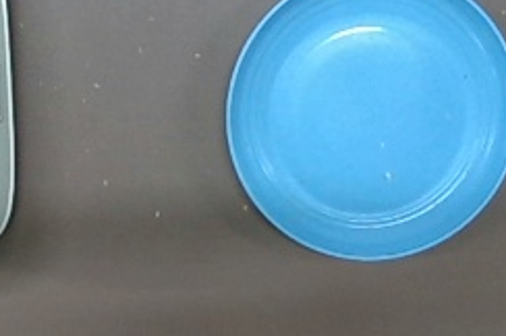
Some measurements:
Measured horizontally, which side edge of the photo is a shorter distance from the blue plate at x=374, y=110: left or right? right
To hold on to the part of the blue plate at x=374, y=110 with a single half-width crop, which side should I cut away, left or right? left
